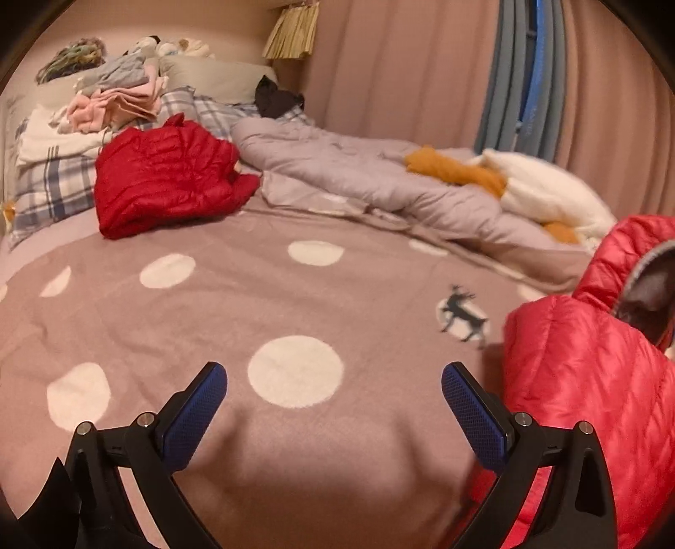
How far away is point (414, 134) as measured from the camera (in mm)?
1069

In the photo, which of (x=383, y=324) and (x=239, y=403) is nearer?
(x=239, y=403)

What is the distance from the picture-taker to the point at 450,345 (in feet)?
0.74

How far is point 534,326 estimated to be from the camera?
0.464 ft

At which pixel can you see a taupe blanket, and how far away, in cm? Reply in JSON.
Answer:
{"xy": [211, 304], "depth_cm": 22.0}

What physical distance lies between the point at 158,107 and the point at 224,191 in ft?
1.55

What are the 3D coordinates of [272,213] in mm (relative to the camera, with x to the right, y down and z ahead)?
(-105, -123, 402)

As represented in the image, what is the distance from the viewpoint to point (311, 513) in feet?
0.33

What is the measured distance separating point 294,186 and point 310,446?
1.671 feet

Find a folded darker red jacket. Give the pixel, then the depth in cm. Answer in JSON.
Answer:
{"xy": [165, 186], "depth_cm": 30.9}

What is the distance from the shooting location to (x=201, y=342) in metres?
0.18

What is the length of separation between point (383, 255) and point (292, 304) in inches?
6.25

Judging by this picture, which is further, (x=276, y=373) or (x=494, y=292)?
(x=494, y=292)

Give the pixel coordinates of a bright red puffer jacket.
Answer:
[591,380]

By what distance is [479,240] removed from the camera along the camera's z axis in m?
0.38

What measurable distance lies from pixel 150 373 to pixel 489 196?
0.63 m

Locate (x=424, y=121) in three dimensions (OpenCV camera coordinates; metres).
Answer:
(0.417, -0.808, 1.012)

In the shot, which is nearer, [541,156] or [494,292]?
[494,292]

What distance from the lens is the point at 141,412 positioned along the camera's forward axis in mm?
122

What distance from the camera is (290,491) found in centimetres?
11.0

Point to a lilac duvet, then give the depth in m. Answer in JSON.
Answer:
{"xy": [359, 182], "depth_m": 0.517}
